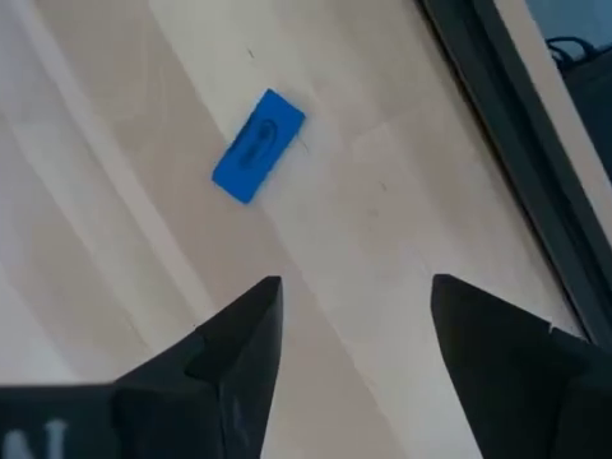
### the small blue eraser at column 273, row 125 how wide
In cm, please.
2.0 cm

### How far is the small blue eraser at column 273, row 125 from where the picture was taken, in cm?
17.8 cm

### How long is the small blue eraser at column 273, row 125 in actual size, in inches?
1.9 in

